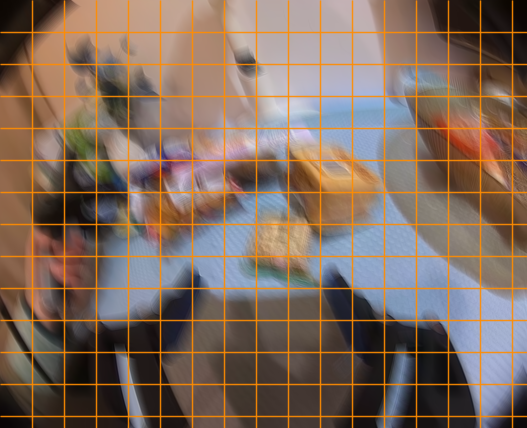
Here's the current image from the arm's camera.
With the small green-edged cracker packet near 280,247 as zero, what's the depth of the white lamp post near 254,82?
~15.1 cm
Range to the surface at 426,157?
~16.3 cm
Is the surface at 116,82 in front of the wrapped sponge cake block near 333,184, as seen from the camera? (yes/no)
No
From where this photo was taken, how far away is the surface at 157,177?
~21.9 cm
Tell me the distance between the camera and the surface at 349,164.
~14.6 cm
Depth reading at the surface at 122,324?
~6.3 cm
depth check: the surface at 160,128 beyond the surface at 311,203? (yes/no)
Yes
